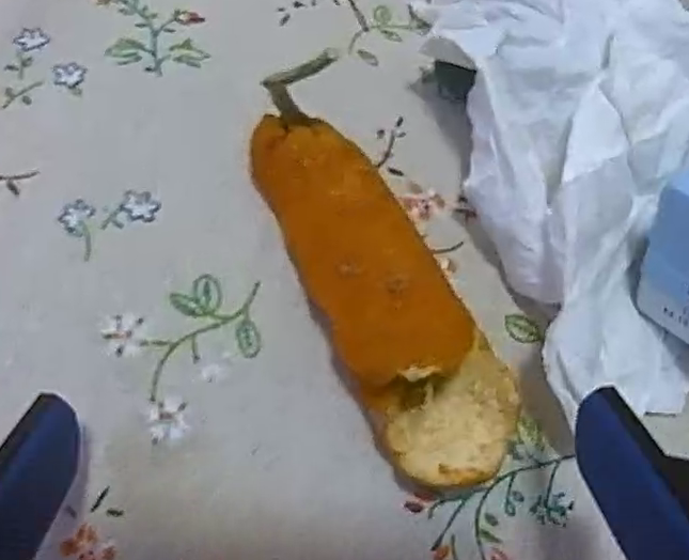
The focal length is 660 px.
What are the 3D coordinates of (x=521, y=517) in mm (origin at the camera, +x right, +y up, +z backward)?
(39, -52, -133)

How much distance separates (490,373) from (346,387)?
0.031 metres

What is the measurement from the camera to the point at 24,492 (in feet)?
0.297

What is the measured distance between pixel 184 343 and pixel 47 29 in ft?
0.336

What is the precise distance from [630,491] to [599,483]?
0.044 feet

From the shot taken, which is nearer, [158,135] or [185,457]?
[185,457]

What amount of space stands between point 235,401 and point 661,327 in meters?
0.109

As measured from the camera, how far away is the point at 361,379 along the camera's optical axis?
12.9 centimetres

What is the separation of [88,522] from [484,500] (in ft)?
0.267

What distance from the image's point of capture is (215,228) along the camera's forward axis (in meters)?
0.150

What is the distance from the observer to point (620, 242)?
15.1 centimetres

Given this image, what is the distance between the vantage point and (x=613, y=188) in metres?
0.146

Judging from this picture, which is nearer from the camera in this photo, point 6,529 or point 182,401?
point 6,529

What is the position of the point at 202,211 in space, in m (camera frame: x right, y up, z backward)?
(-0.033, 0.016, -0.151)

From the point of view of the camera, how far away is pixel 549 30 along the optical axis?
15.8cm

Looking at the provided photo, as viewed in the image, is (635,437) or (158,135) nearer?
(635,437)

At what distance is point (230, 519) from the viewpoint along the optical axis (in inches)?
4.78

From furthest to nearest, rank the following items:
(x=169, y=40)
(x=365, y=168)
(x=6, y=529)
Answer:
(x=169, y=40)
(x=365, y=168)
(x=6, y=529)

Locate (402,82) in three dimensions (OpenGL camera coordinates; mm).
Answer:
(17, 57, -183)

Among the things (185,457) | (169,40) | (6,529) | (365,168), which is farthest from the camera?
(169,40)

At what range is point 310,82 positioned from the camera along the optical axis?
17.6 centimetres

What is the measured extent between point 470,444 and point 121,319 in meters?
0.077

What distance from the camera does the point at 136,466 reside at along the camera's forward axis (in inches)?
4.80
